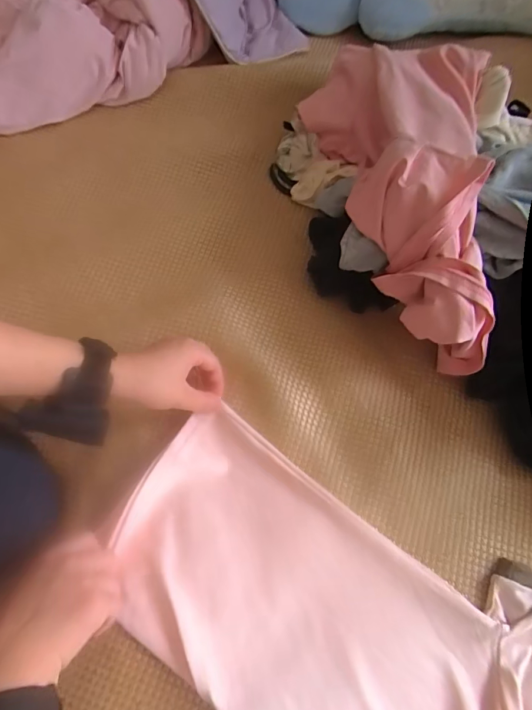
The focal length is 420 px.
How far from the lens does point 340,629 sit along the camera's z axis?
361 mm

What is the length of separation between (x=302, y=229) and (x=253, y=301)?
0.132 metres

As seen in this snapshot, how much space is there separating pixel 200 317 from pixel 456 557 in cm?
35.0

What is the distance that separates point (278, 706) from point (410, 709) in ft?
0.347

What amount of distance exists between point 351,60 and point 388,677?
0.663 metres

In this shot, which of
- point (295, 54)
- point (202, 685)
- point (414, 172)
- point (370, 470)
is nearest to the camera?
point (202, 685)

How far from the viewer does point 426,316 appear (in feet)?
1.289

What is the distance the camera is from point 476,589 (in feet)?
1.265

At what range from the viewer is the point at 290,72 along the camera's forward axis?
65.1cm

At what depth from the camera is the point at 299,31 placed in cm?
69.8

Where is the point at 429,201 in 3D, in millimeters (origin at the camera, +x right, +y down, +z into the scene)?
(151, -141, 389)

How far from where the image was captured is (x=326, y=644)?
1.171 ft

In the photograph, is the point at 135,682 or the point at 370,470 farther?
the point at 370,470

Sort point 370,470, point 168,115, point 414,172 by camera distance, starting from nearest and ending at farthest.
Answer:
point 414,172 → point 370,470 → point 168,115

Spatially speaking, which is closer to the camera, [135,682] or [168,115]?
[135,682]

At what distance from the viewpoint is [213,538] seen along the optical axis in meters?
0.395

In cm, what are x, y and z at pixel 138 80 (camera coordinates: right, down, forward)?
(-19.3, -41.5, 64.1)

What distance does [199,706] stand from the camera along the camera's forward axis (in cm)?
34.5

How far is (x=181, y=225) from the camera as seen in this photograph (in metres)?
0.541

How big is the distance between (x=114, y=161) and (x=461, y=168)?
44.5cm

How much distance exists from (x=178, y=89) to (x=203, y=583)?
26.12 inches

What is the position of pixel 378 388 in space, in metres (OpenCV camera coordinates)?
(0.123, 0.037, 0.460)

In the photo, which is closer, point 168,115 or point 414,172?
point 414,172
